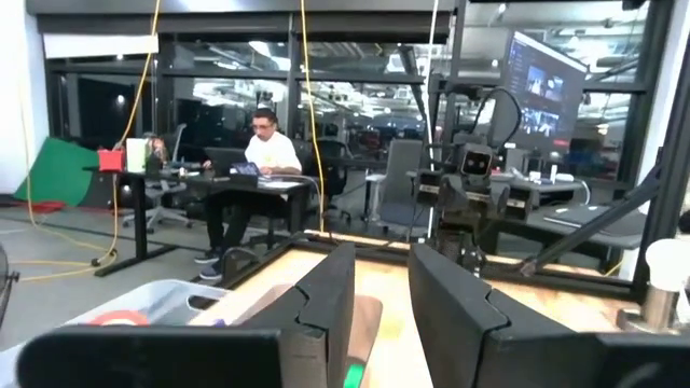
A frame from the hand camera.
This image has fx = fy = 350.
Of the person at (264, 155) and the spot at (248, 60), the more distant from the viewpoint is the spot at (248, 60).
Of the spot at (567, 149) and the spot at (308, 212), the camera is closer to the spot at (567, 149).
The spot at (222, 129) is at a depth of 3.90 metres.
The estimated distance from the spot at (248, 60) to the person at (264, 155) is 1.84 metres.
